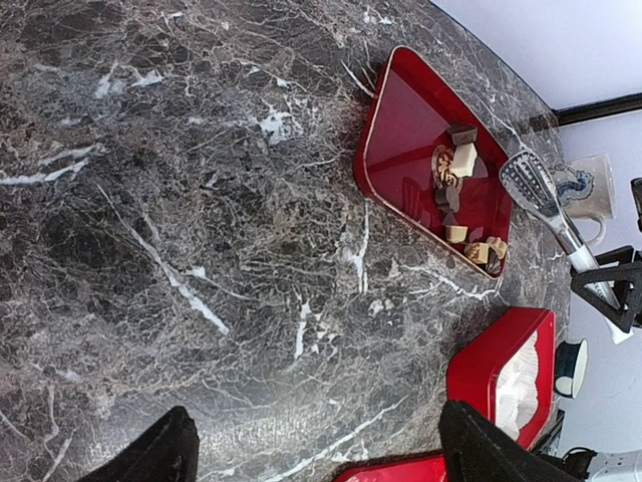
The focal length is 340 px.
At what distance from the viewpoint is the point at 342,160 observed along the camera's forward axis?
259mm

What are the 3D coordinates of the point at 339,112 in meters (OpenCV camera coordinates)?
(0.022, -0.102, 0.260)

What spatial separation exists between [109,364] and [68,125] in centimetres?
13.8

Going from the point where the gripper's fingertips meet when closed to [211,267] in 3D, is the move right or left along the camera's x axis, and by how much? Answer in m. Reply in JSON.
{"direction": "left", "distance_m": 0.063}

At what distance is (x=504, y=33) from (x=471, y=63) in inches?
4.94

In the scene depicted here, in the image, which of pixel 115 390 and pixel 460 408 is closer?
pixel 460 408

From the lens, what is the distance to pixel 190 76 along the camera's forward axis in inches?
7.69

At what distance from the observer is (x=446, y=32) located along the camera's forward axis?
1.205 feet

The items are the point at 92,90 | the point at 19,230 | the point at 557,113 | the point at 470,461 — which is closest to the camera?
the point at 470,461

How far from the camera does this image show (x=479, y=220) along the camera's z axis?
364mm

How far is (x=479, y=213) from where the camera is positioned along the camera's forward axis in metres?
0.36

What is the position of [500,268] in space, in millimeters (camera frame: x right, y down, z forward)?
(214, 30, 353)

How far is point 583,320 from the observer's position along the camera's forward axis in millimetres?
598

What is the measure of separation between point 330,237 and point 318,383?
0.11 m

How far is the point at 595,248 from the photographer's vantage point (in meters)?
0.59

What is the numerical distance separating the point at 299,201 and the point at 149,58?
140mm

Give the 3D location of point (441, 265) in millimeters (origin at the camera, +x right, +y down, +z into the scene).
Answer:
(127, 23, 321)

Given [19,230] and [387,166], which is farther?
[387,166]

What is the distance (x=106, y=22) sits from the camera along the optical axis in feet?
0.53

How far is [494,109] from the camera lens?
16.38 inches

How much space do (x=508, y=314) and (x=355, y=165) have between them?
29.6 centimetres

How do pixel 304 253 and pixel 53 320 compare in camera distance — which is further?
pixel 304 253

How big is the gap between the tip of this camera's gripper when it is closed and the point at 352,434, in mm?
194

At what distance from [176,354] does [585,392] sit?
0.88 m

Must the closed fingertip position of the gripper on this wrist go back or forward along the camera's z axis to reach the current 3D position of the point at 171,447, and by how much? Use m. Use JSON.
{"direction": "back", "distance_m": 0.018}

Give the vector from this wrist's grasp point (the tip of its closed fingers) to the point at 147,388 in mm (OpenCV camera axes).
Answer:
(-99, 31, 81)

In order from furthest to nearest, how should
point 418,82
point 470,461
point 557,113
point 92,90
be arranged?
point 557,113
point 418,82
point 92,90
point 470,461
